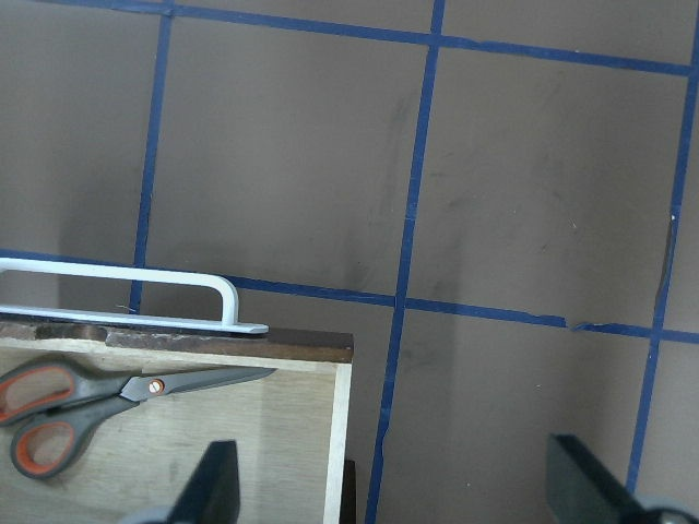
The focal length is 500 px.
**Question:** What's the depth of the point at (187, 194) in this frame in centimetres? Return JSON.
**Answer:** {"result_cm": 46.7}

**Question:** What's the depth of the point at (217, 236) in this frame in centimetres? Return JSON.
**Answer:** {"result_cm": 46.9}

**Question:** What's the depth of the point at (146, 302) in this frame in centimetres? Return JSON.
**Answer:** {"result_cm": 47.3}

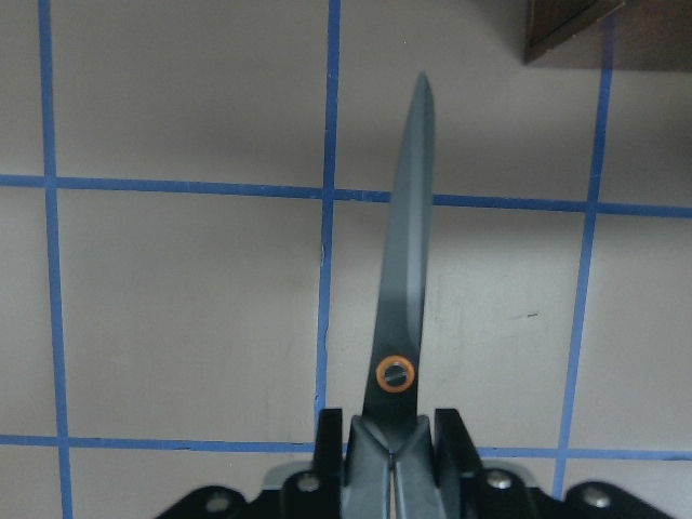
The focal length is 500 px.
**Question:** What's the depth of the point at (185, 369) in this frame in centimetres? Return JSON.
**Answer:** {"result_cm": 46.4}

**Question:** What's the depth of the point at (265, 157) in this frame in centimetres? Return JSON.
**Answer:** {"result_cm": 43.6}

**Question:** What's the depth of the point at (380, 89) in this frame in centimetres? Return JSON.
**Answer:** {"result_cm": 43.0}

